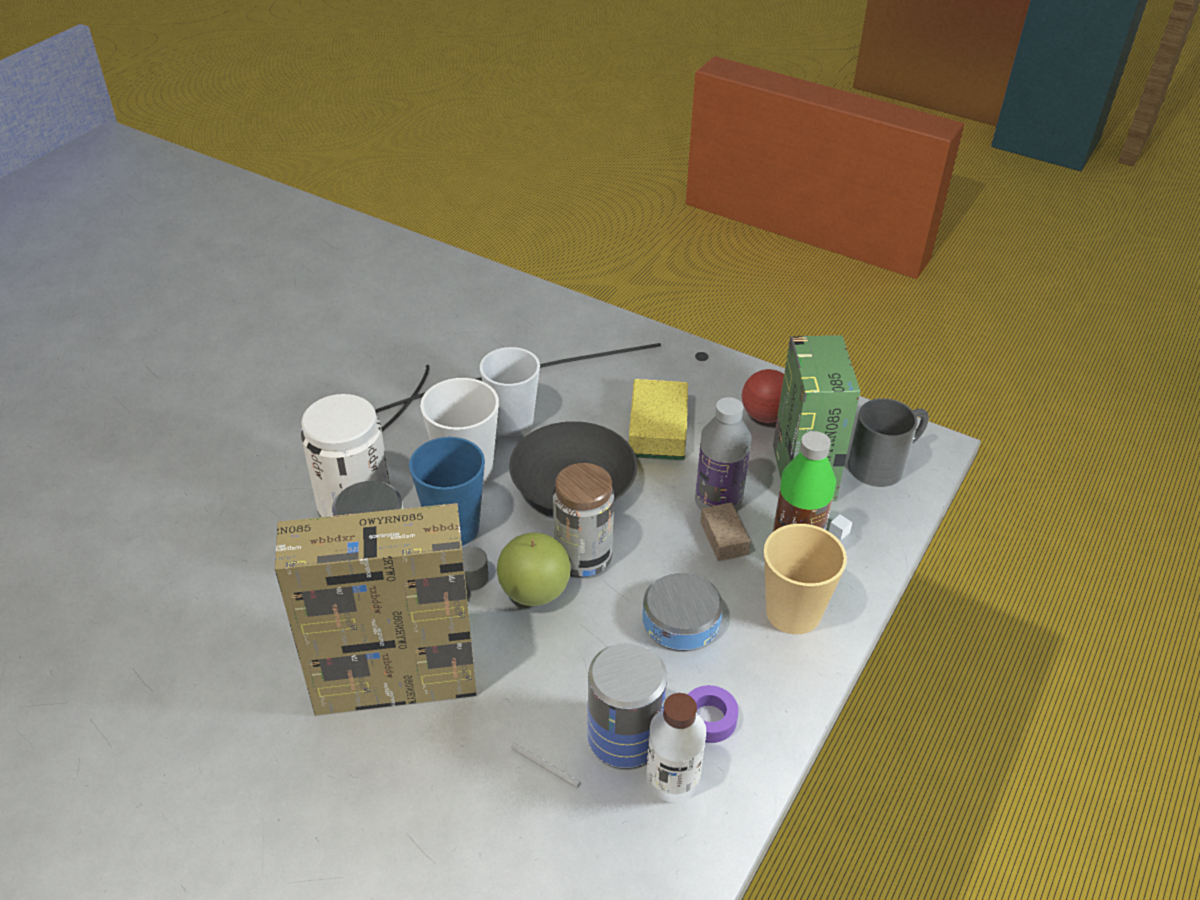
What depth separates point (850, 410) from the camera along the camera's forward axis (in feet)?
4.29

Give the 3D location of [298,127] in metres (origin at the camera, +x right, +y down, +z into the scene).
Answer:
(-0.970, -1.037, 3.770)

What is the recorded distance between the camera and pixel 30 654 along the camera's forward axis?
1.23 m

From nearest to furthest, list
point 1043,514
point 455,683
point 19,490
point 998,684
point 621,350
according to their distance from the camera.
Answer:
point 455,683
point 19,490
point 621,350
point 998,684
point 1043,514

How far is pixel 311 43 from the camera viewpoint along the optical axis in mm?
4212

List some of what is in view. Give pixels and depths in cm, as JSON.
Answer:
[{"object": "cup", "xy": [463, 411], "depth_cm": 141.4}, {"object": "jar", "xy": [342, 447], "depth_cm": 127.2}]

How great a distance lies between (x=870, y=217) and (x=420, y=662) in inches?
92.99

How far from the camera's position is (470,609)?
1.28 metres

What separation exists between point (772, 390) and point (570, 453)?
0.26 m

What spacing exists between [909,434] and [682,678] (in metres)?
0.41

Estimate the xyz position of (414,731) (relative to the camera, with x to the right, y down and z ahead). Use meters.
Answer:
(-0.185, 0.281, 1.170)

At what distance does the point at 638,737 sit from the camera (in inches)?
43.50

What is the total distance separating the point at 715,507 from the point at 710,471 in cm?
4.8

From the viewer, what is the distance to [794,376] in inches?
52.68

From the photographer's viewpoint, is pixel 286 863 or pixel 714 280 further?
pixel 714 280

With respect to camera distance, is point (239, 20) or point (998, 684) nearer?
point (998, 684)

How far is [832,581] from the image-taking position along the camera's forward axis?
1.19 m

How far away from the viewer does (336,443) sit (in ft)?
4.16
